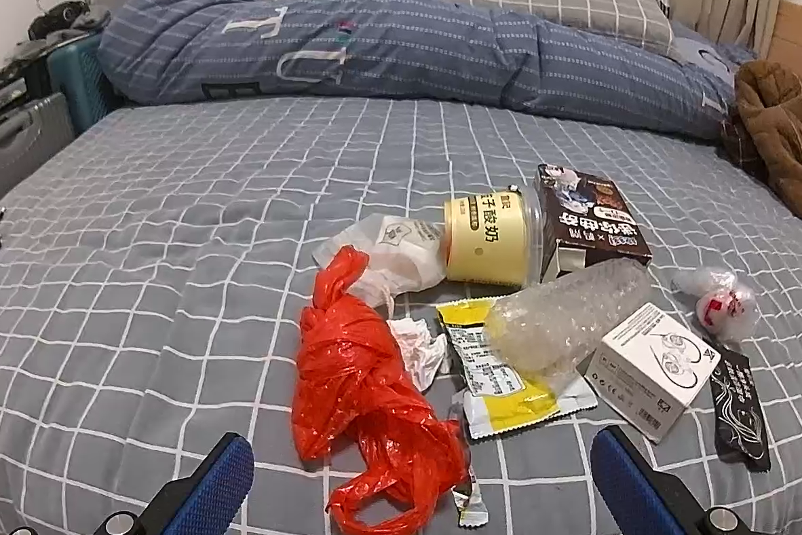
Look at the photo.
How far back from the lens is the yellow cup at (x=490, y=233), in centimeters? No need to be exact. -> Its depth is about 29 cm.
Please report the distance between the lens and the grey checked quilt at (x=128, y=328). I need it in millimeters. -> Looks like 270 mm.
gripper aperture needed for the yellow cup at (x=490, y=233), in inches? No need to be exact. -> Probably around 3 in.
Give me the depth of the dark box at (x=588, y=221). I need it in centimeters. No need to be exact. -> Roughly 34 cm.
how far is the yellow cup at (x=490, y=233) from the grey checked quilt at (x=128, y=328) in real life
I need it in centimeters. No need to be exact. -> It comes to 29 cm.
